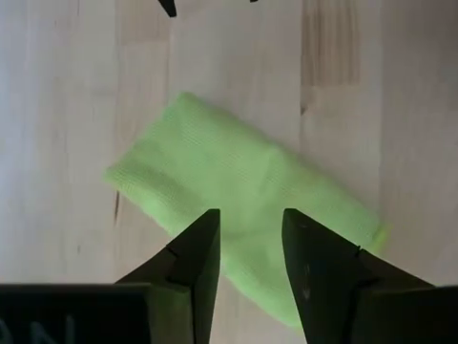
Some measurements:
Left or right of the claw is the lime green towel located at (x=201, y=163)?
From what I can see, left.
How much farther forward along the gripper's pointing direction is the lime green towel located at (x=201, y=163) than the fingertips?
4.0in or so.
